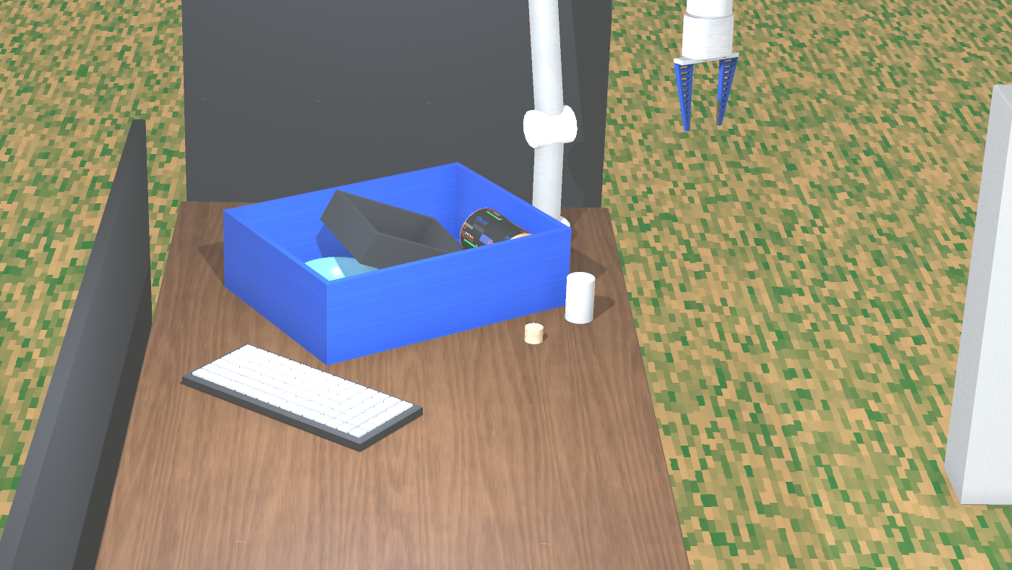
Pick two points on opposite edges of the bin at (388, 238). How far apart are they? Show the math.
Real size ≈ 18.5 cm
Opposite edges: (320, 218), (443, 254)
Size in the image = √((443 − 320)² + (254 − 218)²) = 128 px
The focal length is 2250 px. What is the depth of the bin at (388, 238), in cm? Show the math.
Depth = focal length × real size ÷ size in the image = 2250 × 18.5 ÷ 128 = 325.2 cm
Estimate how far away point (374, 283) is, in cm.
303.8
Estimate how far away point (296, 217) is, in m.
3.28
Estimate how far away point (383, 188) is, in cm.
335.3
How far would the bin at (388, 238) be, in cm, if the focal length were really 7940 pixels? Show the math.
Depth = focal length × real size ÷ size in the image = 7940 × 18.5 ÷ 128 = 1147.6 cm
